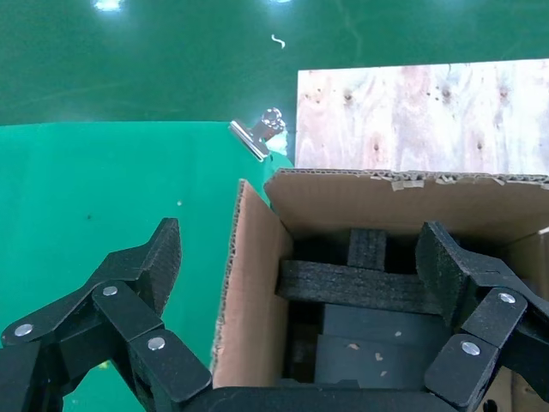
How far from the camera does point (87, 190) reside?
0.56 meters

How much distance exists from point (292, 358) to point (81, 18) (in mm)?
643

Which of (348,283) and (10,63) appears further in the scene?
(10,63)

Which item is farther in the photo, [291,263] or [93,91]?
[93,91]

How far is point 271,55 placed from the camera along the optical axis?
0.56 m

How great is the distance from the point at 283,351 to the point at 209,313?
0.11m

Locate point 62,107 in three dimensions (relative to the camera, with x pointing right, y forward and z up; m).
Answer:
(-0.341, 0.602, 0.158)

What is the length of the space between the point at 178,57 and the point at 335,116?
26.5cm

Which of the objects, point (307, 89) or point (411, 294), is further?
point (307, 89)

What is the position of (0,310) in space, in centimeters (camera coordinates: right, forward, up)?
(-40.2, 54.6, -15.3)

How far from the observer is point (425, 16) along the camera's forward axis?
534 millimetres

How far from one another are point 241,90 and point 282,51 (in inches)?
3.33

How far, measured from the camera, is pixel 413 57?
0.53 meters

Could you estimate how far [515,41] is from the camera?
50.5cm

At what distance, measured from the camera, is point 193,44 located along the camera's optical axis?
0.58 metres

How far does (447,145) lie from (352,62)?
178 mm

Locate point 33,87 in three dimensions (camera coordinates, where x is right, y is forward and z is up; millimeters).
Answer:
(-400, 620, 197)

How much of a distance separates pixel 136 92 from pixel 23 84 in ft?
0.69

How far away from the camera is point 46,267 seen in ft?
1.79

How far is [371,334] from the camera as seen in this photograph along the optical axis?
1.514 feet

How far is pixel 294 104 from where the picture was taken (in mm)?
540
